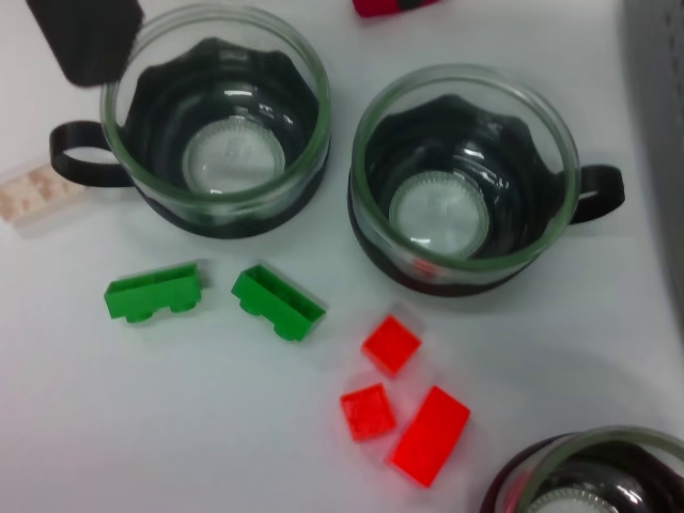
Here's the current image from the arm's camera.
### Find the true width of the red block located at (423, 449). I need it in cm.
1.6 centimetres

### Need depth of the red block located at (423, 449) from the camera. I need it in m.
0.217 metres

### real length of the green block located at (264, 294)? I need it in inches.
1.2 inches

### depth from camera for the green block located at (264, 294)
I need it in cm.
22.8 centimetres

